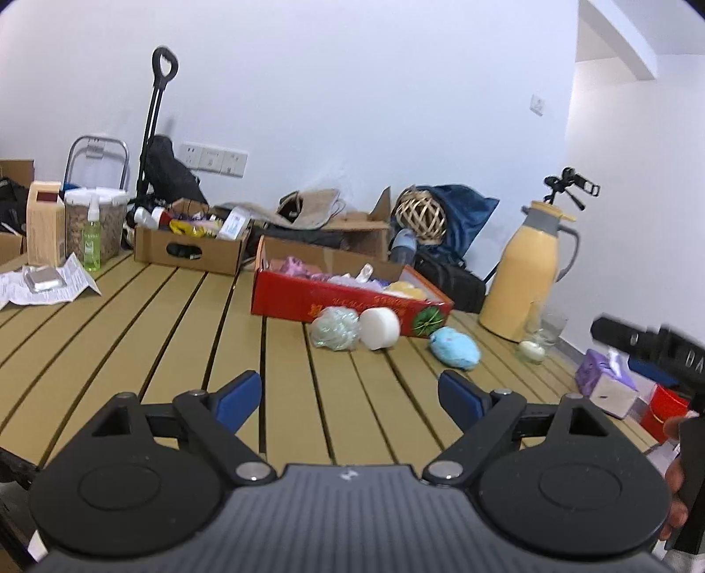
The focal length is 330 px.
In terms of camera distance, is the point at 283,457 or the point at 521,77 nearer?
the point at 283,457

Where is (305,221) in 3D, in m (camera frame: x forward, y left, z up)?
(0.806, 0.114, 0.181)

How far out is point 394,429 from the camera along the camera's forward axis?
31.7 cm

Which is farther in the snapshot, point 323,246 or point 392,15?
point 392,15

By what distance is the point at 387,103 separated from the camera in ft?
3.599

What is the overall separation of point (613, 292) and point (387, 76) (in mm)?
2008

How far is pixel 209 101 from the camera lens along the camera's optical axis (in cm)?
95.2

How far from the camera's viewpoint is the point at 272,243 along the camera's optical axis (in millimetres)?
660

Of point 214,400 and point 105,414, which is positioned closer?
point 105,414

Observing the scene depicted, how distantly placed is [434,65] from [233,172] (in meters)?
0.902

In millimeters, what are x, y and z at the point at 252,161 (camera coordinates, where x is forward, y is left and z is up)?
(1077, 355, 474)

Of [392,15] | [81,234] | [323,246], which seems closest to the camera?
[81,234]

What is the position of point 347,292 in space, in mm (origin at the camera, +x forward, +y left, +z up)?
(490, 6, 3)

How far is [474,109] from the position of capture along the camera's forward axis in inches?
45.90

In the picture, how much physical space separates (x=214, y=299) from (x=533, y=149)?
1523mm

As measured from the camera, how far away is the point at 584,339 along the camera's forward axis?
195.9cm

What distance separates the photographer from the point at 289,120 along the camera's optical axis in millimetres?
1050

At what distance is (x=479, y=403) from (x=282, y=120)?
1.186 meters

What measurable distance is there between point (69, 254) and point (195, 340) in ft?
1.152

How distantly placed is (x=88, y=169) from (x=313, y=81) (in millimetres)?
934

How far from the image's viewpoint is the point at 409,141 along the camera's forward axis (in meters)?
1.170

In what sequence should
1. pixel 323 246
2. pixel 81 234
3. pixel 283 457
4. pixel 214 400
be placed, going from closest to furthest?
pixel 214 400
pixel 283 457
pixel 81 234
pixel 323 246

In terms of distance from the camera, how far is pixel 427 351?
1.682ft
